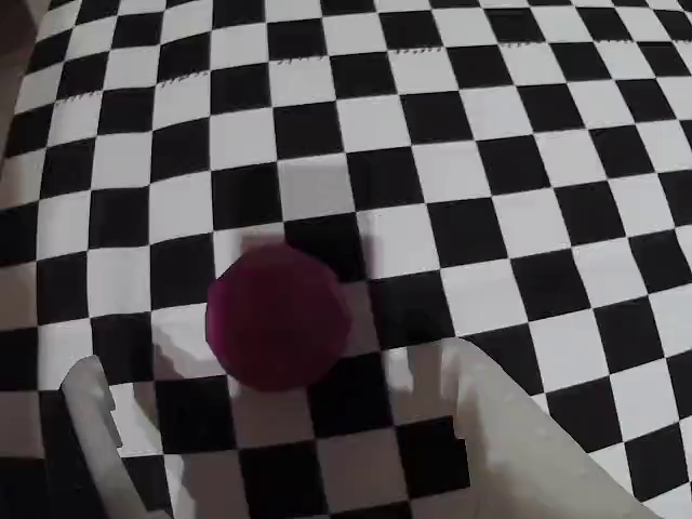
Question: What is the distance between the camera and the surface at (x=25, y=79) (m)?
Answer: 0.179 meters.

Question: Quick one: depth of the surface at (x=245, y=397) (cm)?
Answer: 14.6 centimeters.

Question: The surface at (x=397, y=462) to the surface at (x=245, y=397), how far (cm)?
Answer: 4.2 centimeters.

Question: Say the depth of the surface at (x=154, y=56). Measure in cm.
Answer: 18.7 centimeters.

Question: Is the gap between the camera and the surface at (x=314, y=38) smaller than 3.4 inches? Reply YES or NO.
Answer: NO.

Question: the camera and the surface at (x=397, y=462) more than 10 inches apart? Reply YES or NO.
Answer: NO.

